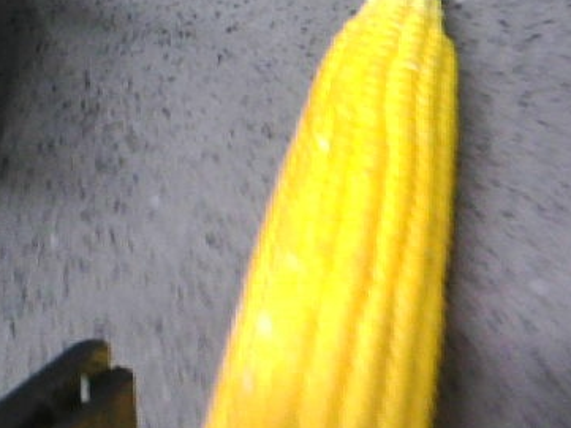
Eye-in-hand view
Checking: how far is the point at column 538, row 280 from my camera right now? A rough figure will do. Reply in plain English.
About 219 mm.
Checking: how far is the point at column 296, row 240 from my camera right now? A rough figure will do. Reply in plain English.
About 188 mm.
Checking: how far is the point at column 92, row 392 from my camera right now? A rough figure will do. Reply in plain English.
About 106 mm.
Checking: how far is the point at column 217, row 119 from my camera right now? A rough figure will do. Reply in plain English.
About 265 mm.
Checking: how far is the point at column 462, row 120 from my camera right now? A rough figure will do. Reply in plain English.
About 247 mm.
